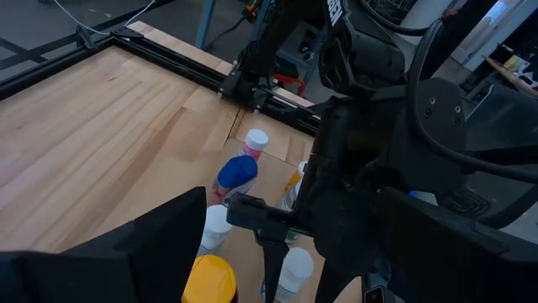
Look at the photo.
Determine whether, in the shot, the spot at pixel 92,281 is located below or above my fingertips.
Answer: below
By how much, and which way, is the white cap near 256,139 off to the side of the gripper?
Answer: 0.036 m left
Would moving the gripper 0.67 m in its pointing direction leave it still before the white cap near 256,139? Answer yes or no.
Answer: no
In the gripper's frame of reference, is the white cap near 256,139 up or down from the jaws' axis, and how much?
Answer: 0.084 m down
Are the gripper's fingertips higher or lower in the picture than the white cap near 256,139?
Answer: lower
